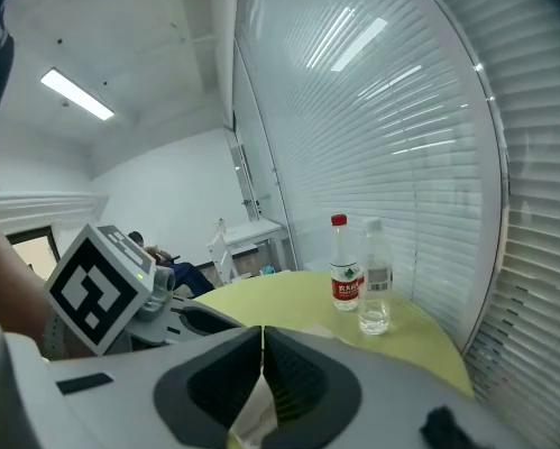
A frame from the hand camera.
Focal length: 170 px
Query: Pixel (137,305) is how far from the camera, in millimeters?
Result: About 74 millimeters from the camera.
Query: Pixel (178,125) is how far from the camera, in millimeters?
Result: About 2701 millimeters from the camera.
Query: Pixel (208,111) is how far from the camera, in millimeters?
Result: About 2815 millimeters from the camera.
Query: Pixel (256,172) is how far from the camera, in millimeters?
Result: About 1858 millimeters from the camera.
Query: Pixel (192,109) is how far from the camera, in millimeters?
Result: About 2731 millimeters from the camera.
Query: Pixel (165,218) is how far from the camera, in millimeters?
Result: About 2809 millimeters from the camera.
